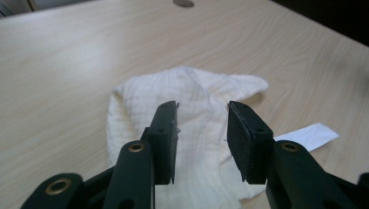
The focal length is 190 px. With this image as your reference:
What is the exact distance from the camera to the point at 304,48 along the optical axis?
14.96 inches

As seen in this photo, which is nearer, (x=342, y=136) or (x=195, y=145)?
(x=195, y=145)

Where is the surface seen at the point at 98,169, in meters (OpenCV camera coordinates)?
(-0.079, 0.059, 0.172)

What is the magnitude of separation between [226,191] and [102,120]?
0.146m

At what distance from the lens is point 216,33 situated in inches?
14.14

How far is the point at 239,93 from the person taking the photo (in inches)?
9.07

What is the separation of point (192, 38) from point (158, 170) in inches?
11.77

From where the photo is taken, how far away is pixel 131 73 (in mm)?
255

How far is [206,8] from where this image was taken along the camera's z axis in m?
0.419

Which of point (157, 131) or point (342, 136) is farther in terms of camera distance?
point (342, 136)

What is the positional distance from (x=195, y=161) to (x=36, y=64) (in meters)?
0.233

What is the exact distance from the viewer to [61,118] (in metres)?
0.198

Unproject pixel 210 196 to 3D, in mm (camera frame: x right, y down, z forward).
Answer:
(24, 84, 173)

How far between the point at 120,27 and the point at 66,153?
0.228m

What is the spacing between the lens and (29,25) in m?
0.282

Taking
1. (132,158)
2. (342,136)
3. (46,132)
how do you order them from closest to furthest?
(132,158) → (46,132) → (342,136)

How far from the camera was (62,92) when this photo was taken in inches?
8.60
